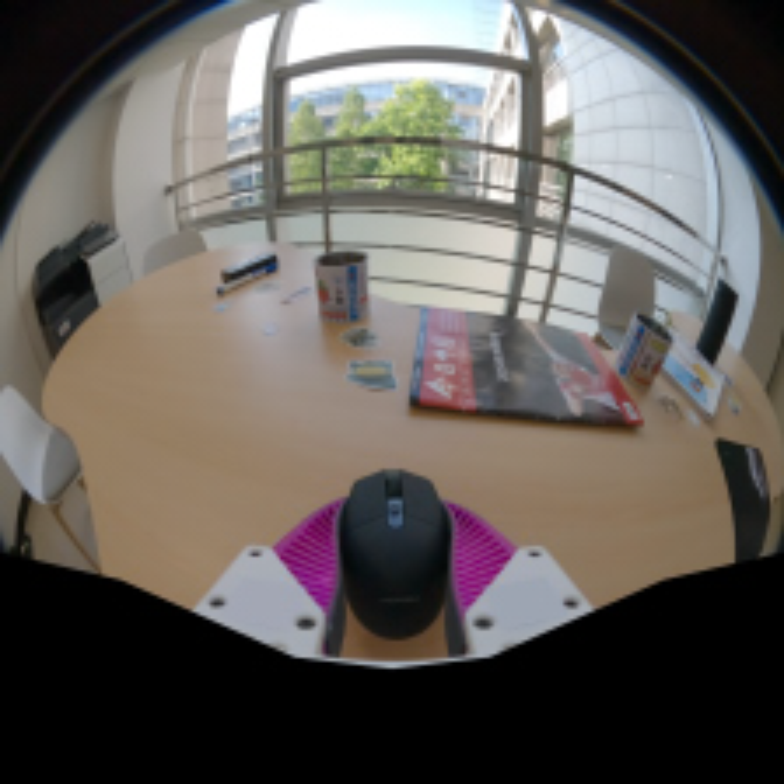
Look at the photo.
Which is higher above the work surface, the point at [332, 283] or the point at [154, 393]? The point at [332, 283]
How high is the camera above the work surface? About 20.8 cm
